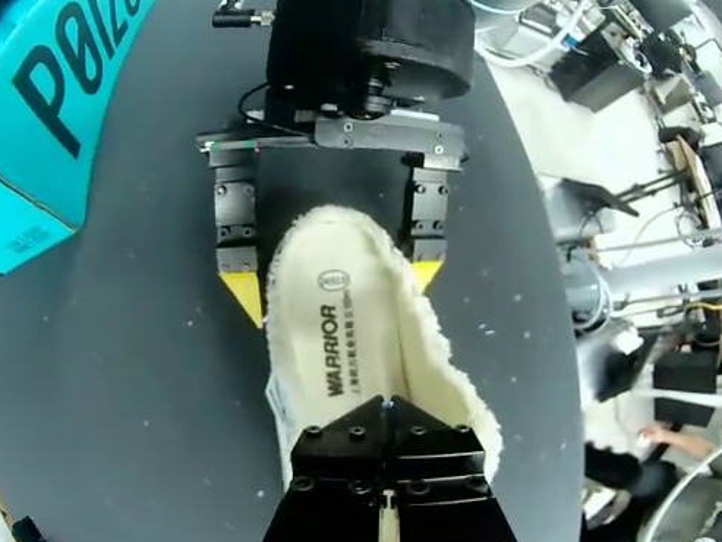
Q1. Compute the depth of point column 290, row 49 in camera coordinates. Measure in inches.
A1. 3.2 in.

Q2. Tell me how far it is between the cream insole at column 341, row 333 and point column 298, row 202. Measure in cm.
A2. 9.4 cm.

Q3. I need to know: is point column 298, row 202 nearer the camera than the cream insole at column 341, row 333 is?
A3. No.

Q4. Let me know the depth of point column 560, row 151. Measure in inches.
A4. 56.2 in.

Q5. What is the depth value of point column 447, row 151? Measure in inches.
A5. 5.7 in.

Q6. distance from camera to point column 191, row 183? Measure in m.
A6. 0.190 m.

